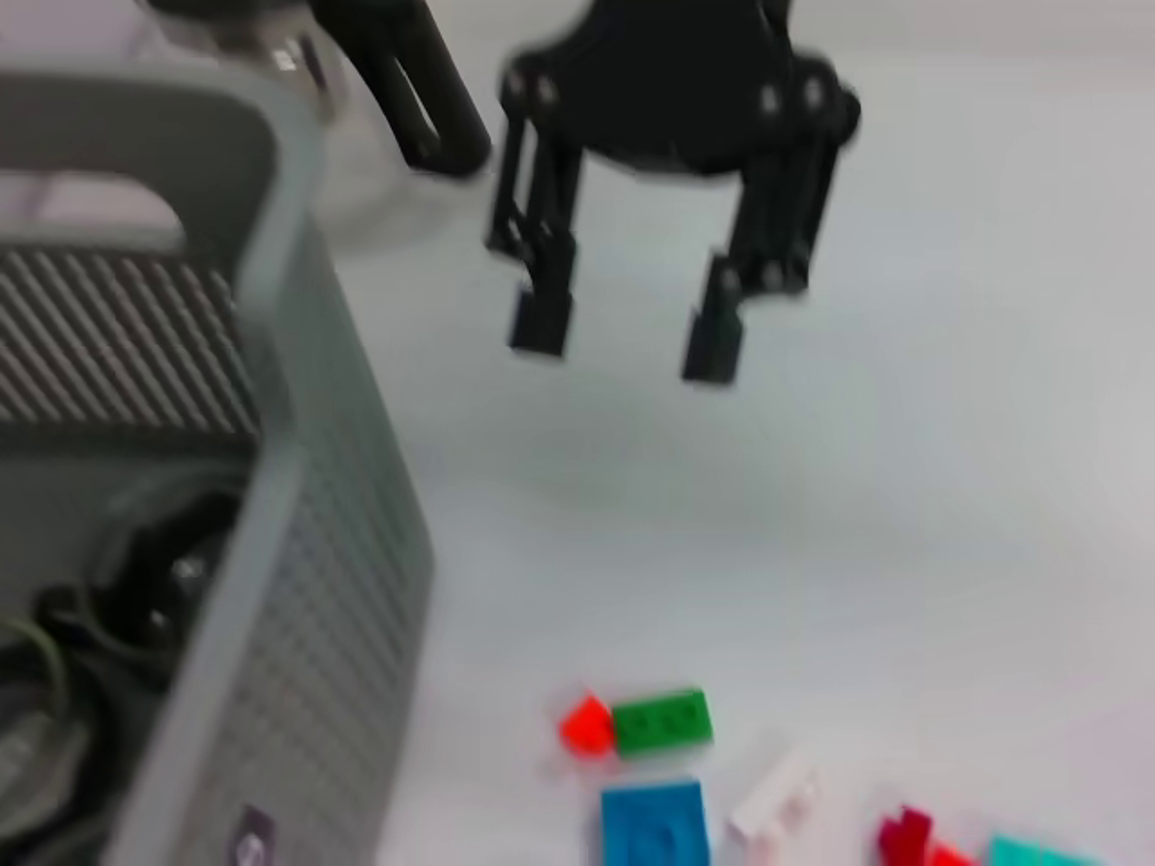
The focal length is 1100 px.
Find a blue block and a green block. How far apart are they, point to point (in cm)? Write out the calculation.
Blue block: pixel (652, 825), depth ≈ 33.8 cm
Green block: pixel (672, 720), depth ≈ 35.6 cm
Offset in the image plane ≈ 2.8 cm
Depth offset = 35.6 - 33.8 = 1.8 cm
Distance = √(offset in the image plane² + depth offset²) = √(2.8² + 1.8²) = 3.3 cm
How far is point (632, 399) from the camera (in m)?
0.44
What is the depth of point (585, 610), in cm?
39.2
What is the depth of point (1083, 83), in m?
0.52
